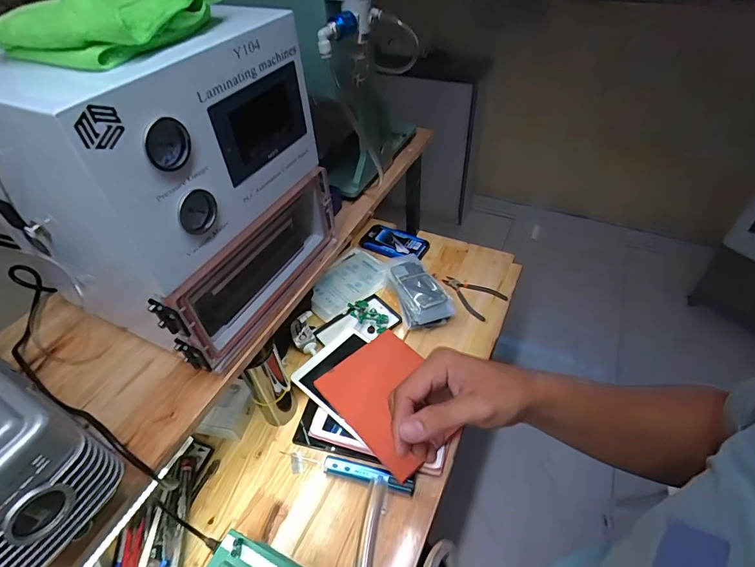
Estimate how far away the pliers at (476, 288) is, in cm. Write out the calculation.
Opposite edges: (445, 277), (485, 321)
True size across the view ≈ 14.4 cm
Apparent size = √((485 − 445)² + (321 − 277)²) = 59 px
Focal length ≈ 410 px
Distance = focal length × true size ÷ apparent size = 410 × 14.4 ÷ 59 = 100.1 cm
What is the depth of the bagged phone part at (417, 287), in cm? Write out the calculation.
Opposite edges: (408, 254), (435, 325)
True size across the view ≈ 18.0 cm
Apparent size = √((435 − 408)² + (325 − 254)²) = 76 px
Distance = focal length × true size ÷ apparent size = 410 × 18.0 ÷ 76 = 97.1 cm
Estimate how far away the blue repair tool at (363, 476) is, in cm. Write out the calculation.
Opposite edges: (324, 463), (414, 487)
True size across the view ≈ 15.9 cm
Apparent size = √((414 − 324)² + (487 − 463)²) = 93 px
Distance = focal length × true size ÷ apparent size = 410 × 15.9 ÷ 93 = 70.1 cm
